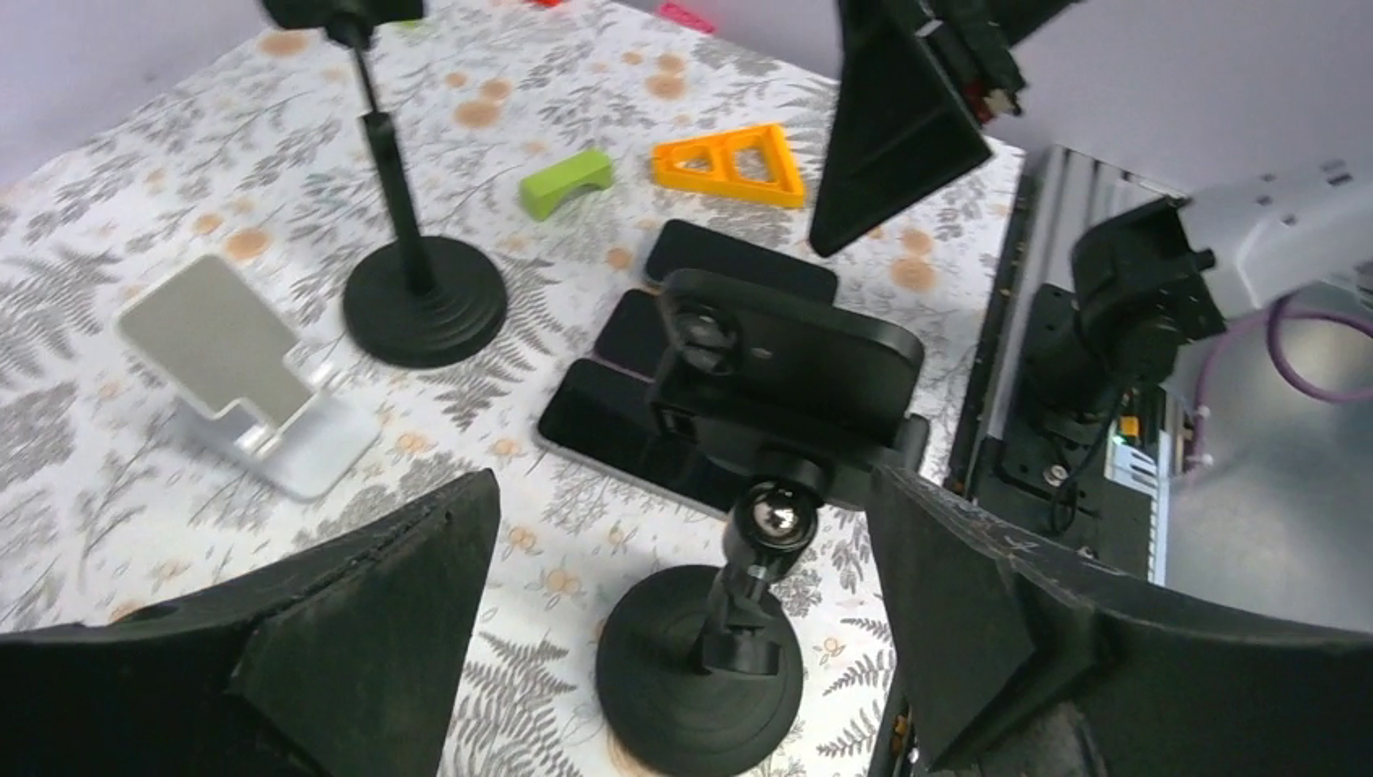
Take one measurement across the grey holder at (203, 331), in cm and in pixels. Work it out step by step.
Real span: about 13.9 cm
Edges: (150, 290), (341, 478)
Span in the image = sqrt((341 - 150)^2 + (478 - 290)^2) = 268 px
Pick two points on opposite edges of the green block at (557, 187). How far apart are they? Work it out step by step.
Real span: about 7.9 cm
Edges: (524, 204), (609, 161)
Span in the image = sqrt((609 - 524)^2 + (204 - 161)^2) = 95 px
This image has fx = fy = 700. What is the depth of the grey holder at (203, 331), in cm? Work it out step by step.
Depth = focal length * real span / span in the image = 700 * 13.9 / 268 = 36.3 cm
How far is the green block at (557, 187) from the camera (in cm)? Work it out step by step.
Depth = focal length * real span / span in the image = 700 * 7.9 / 95 = 58.2 cm
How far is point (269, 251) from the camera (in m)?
0.506
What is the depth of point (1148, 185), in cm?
68.6
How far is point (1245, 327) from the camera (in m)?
0.584
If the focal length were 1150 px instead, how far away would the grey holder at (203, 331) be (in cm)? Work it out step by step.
Depth = focal length * real span / span in the image = 1150 * 13.9 / 268 = 59.6 cm
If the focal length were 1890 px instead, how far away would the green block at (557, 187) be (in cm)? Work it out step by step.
Depth = focal length * real span / span in the image = 1890 * 7.9 / 95 = 157.2 cm
